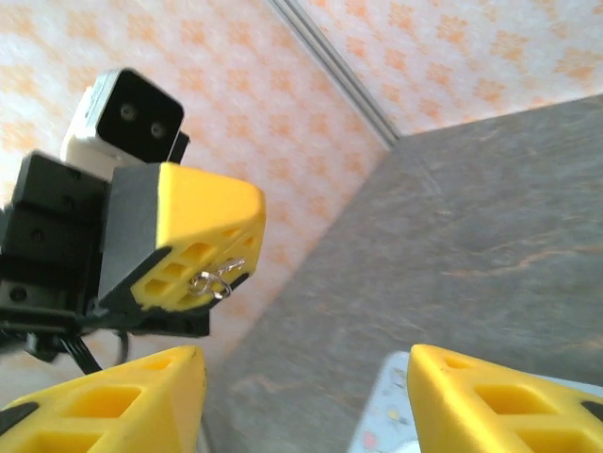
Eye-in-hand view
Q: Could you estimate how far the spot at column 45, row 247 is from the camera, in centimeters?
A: 14.5 centimeters
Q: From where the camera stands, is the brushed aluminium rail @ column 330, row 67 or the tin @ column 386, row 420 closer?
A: The tin
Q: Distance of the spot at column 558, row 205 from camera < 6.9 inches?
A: No
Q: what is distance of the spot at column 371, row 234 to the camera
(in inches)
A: 25.8 inches
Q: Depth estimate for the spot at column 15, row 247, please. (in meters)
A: 0.137 meters
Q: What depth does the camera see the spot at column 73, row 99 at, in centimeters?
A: 63.9 centimeters
